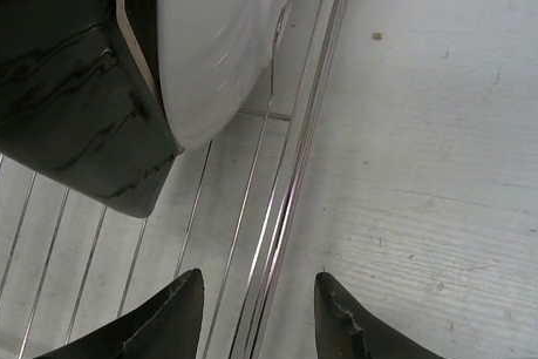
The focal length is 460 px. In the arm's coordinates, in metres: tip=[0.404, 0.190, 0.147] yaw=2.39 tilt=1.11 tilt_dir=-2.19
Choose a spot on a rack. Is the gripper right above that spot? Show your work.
Rack: at (4, 245)
Spot straight below the gripper: (322, 304)
Error right in the picture ≈ -0.231 m
Error up in the picture ≈ 0.042 m
Picture right, in the arm's axes = (cos(yaw), sin(yaw)) = (cos(2.39), sin(2.39)) = (-0.731, 0.683)
Picture up, in the arm's axes = (-sin(yaw), cos(yaw)) = (-0.683, -0.731)
Move = error right × picture right + error up × picture up = -0.231 × (-0.731, 0.683) + 0.042 × (-0.683, -0.731) = (0.140, -0.188) m
Target = tip + move = (0.404, 0.190) + (0.140, -0.188) = (0.544, 0.002) m
Distance to move = √(0.140² + (-0.188)²) = 0.234 m
Lined up (within 0.02 m)? 0.234 ≥ 0.02, so no
